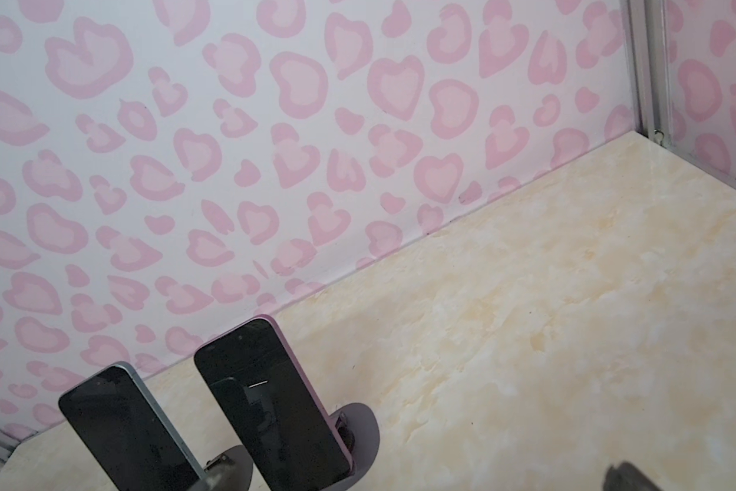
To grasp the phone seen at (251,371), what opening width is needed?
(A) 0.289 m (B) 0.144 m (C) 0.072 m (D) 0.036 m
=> C
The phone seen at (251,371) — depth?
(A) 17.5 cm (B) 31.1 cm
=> B
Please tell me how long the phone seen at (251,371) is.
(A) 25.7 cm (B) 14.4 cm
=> B
